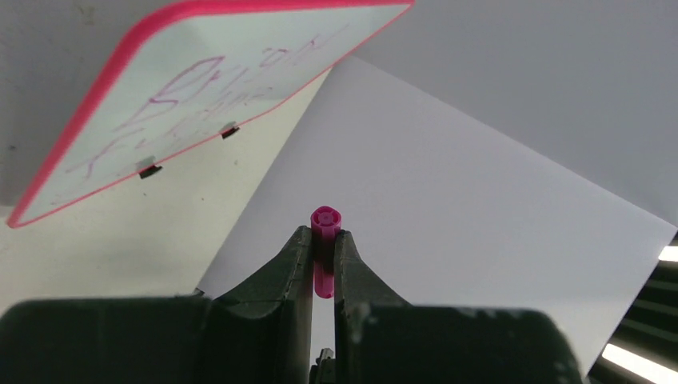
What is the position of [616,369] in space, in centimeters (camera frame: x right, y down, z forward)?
(183.5, 113.5, 224.9)

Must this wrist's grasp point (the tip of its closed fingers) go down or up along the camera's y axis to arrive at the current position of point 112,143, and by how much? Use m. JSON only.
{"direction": "up", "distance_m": 0.054}

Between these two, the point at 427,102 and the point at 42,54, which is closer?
the point at 42,54

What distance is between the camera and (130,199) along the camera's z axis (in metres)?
0.454

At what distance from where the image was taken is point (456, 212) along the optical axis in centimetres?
85.7

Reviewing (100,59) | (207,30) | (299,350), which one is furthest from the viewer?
(100,59)

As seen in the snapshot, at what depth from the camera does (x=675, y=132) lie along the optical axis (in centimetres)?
56.5

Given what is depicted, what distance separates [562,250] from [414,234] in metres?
0.356

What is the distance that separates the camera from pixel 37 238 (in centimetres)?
35.5

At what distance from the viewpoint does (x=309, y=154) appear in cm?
90.3

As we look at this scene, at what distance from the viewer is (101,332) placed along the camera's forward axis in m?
0.032

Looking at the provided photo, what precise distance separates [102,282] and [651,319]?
298.9cm

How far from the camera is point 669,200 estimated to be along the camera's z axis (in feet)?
2.394

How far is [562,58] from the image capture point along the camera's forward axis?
559 mm

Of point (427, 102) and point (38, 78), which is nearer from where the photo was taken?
point (38, 78)

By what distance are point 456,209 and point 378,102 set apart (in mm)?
341

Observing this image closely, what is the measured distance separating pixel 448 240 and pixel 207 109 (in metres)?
0.686

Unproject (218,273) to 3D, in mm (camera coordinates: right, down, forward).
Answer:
(-301, 195, 876)

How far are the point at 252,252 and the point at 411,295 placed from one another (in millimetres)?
408

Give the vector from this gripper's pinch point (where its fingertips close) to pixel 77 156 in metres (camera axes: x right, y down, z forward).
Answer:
(-0.163, -0.043, 0.072)

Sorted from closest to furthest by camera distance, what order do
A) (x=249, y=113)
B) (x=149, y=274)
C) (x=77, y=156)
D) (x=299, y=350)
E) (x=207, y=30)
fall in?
1. (x=299, y=350)
2. (x=207, y=30)
3. (x=77, y=156)
4. (x=249, y=113)
5. (x=149, y=274)

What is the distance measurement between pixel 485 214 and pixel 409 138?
0.267 metres

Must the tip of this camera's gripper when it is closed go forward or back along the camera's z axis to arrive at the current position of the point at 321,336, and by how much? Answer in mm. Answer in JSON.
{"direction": "back", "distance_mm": 104}

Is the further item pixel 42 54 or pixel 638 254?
pixel 638 254

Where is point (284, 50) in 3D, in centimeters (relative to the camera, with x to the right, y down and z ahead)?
(-4.4, -12.1, 28.6)

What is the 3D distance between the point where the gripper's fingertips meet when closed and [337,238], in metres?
0.023

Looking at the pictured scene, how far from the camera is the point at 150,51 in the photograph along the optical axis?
0.492 feet
